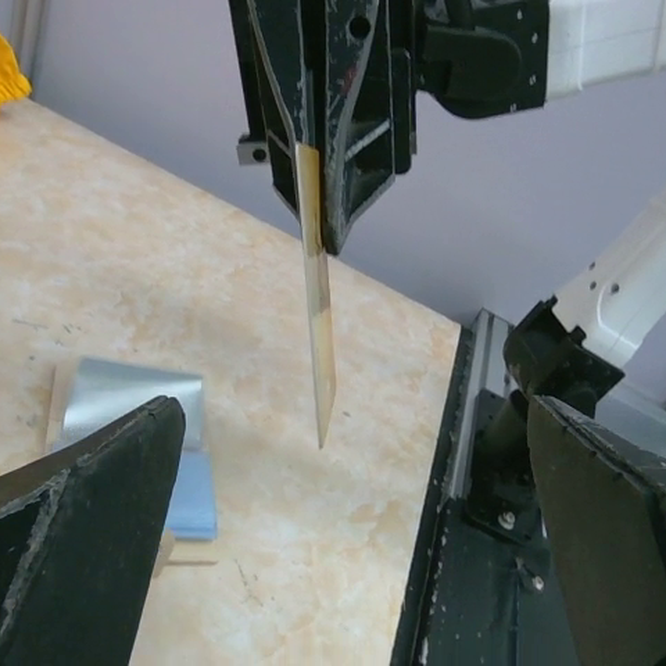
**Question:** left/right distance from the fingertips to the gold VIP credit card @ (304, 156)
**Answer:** left: 16 mm

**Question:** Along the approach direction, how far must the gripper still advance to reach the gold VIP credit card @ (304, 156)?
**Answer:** 94 mm

